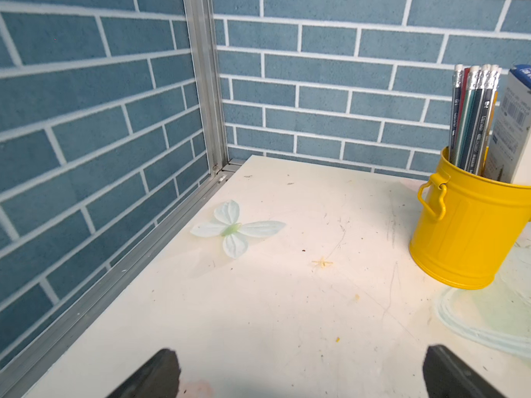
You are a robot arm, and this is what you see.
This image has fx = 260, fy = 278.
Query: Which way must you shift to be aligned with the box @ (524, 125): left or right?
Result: Right
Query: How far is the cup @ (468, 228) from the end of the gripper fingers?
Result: 21.0 centimeters
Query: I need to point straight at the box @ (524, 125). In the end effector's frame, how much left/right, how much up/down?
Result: 17.6 centimeters right, 4.8 centimeters up
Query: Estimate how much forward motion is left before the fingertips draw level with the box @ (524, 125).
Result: 14.6 centimeters
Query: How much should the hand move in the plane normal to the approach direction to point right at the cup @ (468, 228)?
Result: 15.3 centimeters right, 3.8 centimeters down
